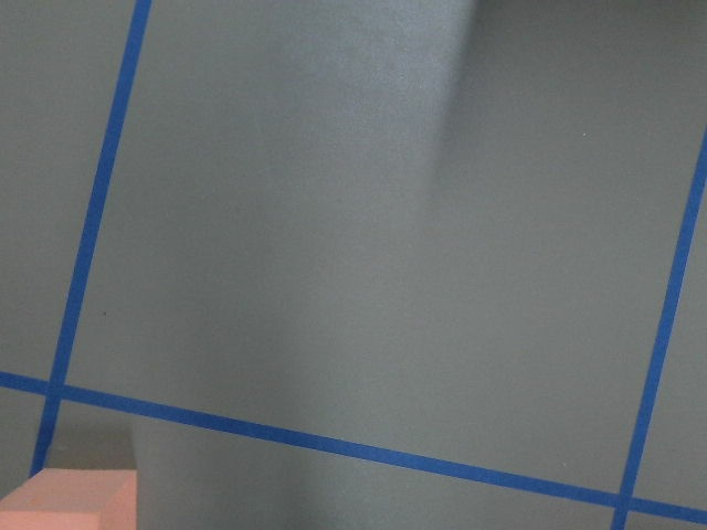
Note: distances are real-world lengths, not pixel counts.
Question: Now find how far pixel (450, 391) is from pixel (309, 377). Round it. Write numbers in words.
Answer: ten centimetres

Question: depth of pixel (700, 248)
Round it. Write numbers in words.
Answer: thirty-six centimetres

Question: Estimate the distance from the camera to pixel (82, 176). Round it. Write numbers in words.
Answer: thirty-four centimetres

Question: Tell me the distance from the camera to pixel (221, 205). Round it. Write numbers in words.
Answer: thirty-four centimetres

